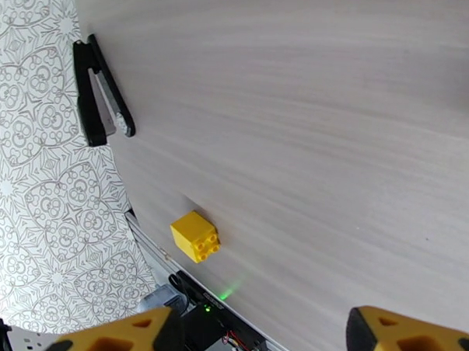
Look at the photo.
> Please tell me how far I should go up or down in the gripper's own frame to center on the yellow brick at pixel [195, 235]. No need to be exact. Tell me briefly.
Go 0.12 metres down.
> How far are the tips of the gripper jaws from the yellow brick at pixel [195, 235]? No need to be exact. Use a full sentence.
The fingertips are 0.24 metres from the yellow brick at pixel [195, 235].
